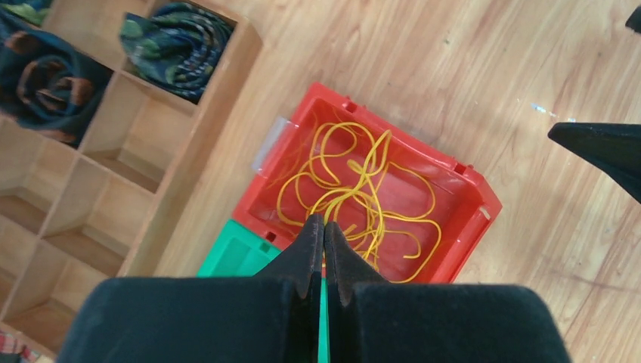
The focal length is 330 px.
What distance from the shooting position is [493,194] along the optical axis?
0.823 ft

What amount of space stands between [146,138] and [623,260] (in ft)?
1.53

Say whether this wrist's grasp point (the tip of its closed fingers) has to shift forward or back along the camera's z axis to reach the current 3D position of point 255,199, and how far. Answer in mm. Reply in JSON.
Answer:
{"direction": "forward", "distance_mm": 91}

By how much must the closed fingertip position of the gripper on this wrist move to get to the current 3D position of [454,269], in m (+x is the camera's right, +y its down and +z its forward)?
(0.105, 0.050, 0.114)

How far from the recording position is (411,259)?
302 mm

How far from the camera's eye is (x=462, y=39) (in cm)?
30.6

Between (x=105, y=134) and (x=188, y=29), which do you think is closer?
(x=188, y=29)

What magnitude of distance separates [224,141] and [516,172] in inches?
11.07

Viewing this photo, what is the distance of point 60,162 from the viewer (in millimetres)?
339

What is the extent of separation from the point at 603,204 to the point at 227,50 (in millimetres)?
360

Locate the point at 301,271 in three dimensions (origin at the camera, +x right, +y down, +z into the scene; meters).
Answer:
(-0.007, 0.023, 0.085)

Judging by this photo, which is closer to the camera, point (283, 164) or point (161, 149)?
point (283, 164)

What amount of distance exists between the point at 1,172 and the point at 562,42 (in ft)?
1.80

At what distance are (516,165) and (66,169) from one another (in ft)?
1.48

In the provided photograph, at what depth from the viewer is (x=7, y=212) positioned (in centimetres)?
30.9

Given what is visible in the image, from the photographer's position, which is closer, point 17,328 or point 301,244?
point 301,244

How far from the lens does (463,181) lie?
0.23m

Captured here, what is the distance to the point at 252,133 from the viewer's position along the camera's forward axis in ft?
1.06

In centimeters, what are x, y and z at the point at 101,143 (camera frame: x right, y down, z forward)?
(-21.2, -3.9, 30.5)

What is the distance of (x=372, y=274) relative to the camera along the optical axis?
8.5 cm

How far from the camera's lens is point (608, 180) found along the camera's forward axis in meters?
0.29

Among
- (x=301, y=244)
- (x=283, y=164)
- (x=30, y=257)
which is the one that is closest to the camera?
(x=301, y=244)

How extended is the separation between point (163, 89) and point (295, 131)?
5.28 inches

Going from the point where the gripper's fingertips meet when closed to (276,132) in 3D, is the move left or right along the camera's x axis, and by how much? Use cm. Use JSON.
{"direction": "left", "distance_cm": 3.6}

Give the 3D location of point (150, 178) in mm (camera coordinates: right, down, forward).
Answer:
(-177, -6, 327)

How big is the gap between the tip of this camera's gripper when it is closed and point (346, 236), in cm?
16.1

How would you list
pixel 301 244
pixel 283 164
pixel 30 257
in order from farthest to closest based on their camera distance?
1. pixel 30 257
2. pixel 283 164
3. pixel 301 244
